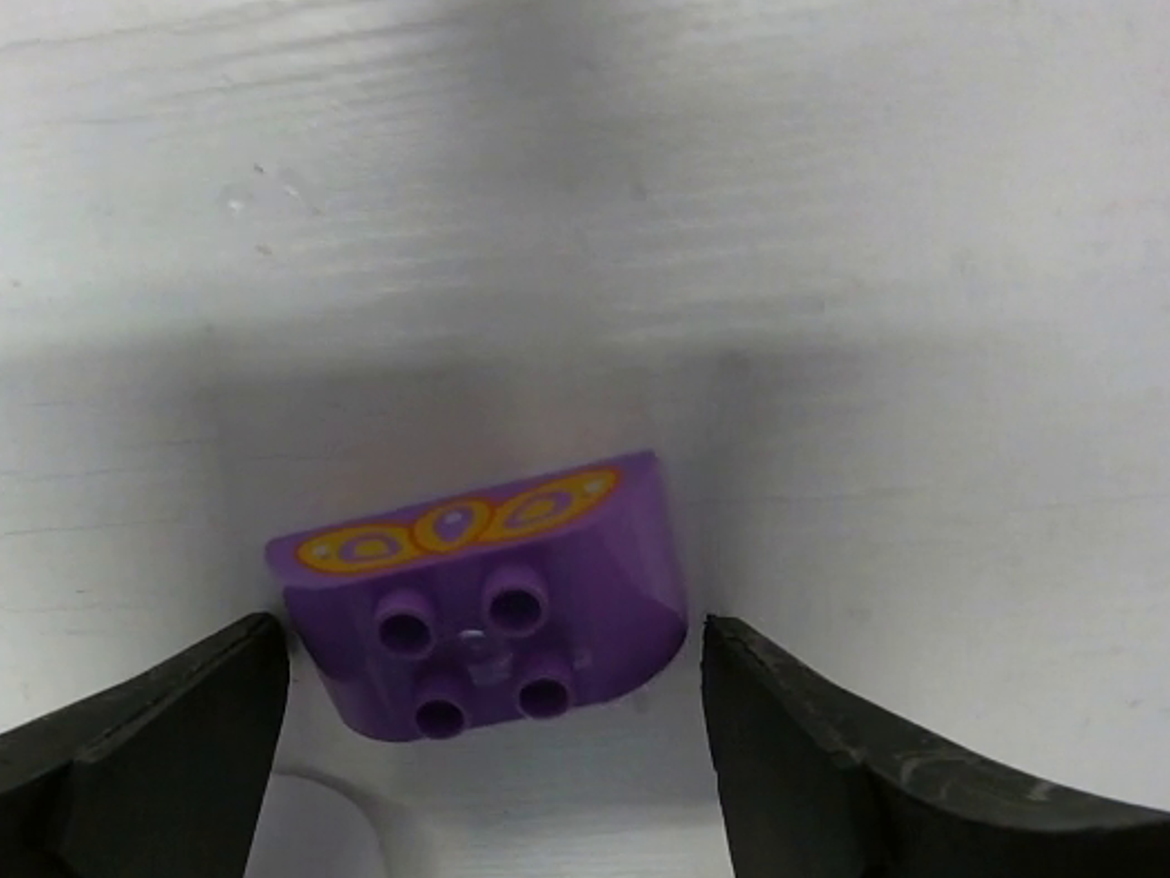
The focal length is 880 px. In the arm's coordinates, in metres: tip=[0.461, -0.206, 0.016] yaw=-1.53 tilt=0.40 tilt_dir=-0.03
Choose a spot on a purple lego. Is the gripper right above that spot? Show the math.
Purple lego: at (518, 600)
Spot straight below the gripper: (491, 634)
Error right in the image ≈ 0.004 m
Error up in the image ≈ 0.018 m
Image right, in the arm's axes = (cos(yaw), sin(yaw)) = (cos(-1.53), sin(-1.53)) = (0.041, -0.999)
Image up, in the arm's axes = (-sin(yaw), cos(yaw)) = (0.999, 0.041)
Move = error right × image right + error up × image up = 0.004 × (0.041, -0.999) + 0.018 × (0.999, 0.041) = (0.018, -0.003) m
Goal = tip + move = (0.461, -0.206) + (0.018, -0.003) = (0.479, -0.209) m
Length of the move = √(0.018² + (-0.003)²) = 0.018 m
Lined up (within 0.02 m)? 0.018 < 0.02, so yes
